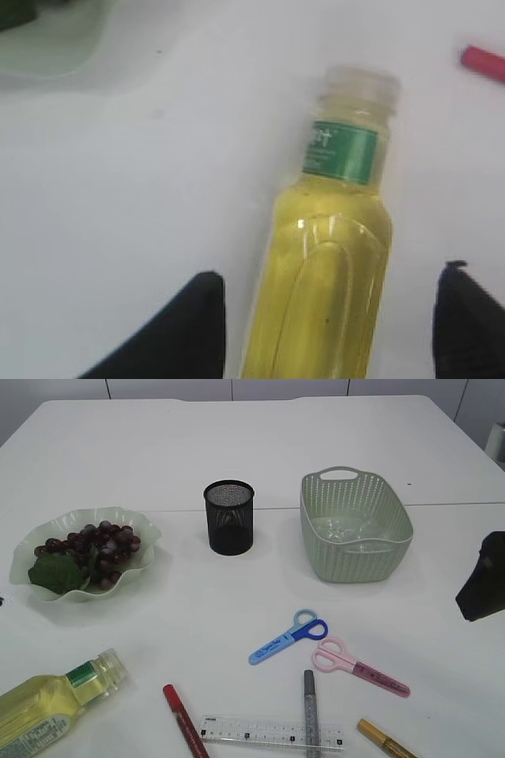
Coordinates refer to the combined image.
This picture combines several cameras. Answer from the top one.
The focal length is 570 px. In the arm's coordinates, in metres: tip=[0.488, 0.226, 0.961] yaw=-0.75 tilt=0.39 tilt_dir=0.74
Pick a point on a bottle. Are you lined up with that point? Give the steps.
Bottle: at (320, 306)
Spot straight below the gripper: (316, 233)
Offset right in the picture ~ 0.003 m
Offset up in the picture ~ -0.034 m
Picture right, in the arm's axes = (cos(yaw), sin(yaw)) = (cos(-0.75), sin(-0.75)) = (0.732, -0.682)
Picture up, in the arm's axes = (-sin(yaw), cos(yaw)) = (0.682, 0.732)
Move = offset right * picture right + offset up * picture up = 0.003 * (0.732, -0.682) + (-0.034) * (0.682, 0.732) = (-0.021, -0.027) m
Goal = tip + move = (0.488, 0.226) + (-0.021, -0.027) = (0.467, 0.199) m
Distance to move = sqrt((-0.021)**2 + (-0.027)**2) = 0.034 m
Lined up (within 0.02 m)? 0.034 >= 0.02, so no
